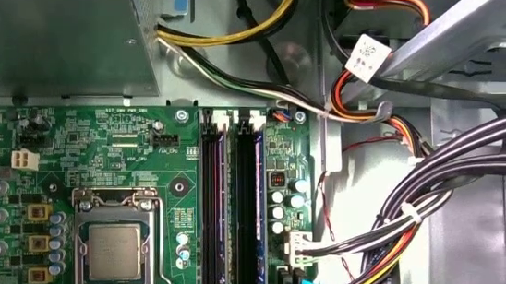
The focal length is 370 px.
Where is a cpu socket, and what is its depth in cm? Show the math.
Position in the image: (119, 225)
Edge pixels: (75, 251), (162, 251)
Apparent size = 162 - 75 = 87 px
True size ≈ 5.0 cm
Depth = focal length × true size / apparent size = 370 × 5.0 / 87 = 21.3 cm
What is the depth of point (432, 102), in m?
0.187
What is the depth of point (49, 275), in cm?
21.4
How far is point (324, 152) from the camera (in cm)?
23.3
